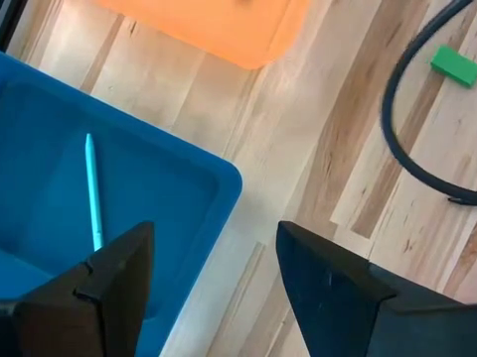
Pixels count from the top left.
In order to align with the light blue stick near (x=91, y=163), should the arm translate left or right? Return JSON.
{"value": "left"}
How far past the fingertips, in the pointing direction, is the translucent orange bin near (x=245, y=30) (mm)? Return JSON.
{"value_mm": 251}
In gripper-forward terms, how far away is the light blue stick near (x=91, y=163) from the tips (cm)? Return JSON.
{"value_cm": 20.3}
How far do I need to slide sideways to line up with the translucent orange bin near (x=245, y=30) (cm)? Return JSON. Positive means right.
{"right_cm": 4.2}
